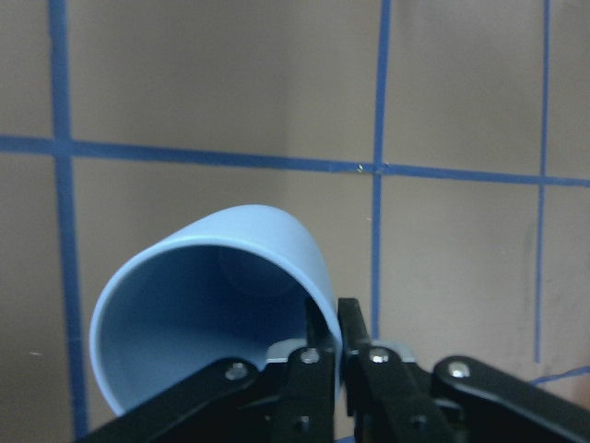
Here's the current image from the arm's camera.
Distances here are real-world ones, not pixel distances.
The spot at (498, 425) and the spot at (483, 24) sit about 17.5 in from each other.
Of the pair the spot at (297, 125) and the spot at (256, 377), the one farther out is the spot at (297, 125).
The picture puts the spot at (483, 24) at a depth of 17.3 in.
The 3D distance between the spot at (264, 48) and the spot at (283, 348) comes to 10.2 in.
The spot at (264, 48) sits 12.7 in from the camera.
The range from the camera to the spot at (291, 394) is 3.7 in.
